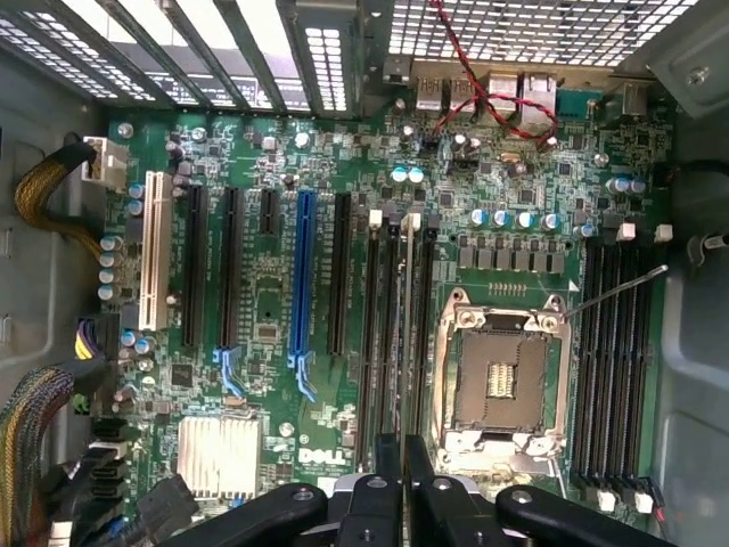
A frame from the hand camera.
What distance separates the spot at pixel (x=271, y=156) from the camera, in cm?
25.4 cm

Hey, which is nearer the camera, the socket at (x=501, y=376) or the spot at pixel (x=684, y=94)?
the spot at pixel (x=684, y=94)

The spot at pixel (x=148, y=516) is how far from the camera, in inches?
7.9 in

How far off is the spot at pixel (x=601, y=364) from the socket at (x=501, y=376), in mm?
56 mm

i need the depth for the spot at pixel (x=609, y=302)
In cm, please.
25.2 cm

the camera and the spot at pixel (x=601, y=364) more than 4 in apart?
yes

